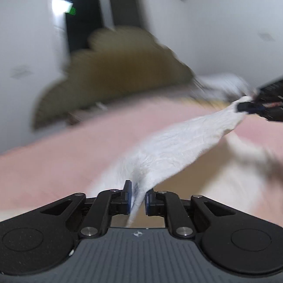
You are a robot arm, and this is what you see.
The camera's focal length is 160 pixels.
Query: For the pink bed @ column 52, row 152 and the spot at pixel column 45, row 113, which is farther from the camera? Tell me briefly.
Result: Probably the spot at pixel column 45, row 113.
Query: Tell me the distance from the viewpoint to the olive padded headboard @ column 118, row 71. Answer in feet. Tell me briefly.
Result: Roughly 5.0 ft from the viewpoint.
Query: What's the as-the-crow-flies distance from the olive padded headboard @ column 118, row 71 to the spot at pixel column 124, row 154, in feet? Tell me briefly.
Result: I'd say 4.3 ft.
Query: Report the depth value at the spot at pixel column 41, row 127. Answer in feet. Tell me briefly.
Result: It's roughly 4.1 ft from the lens.
Query: Along the viewing direction, how far away is the spot at pixel column 205, row 37, in feet? Tell me briefly.
Result: The depth is 5.6 ft.
Query: How much distance lies between the pink bed @ column 52, row 152 and the spot at pixel column 45, row 113, point to point, in feet? Tell me briefly.
Result: Roughly 3.1 ft in a straight line.
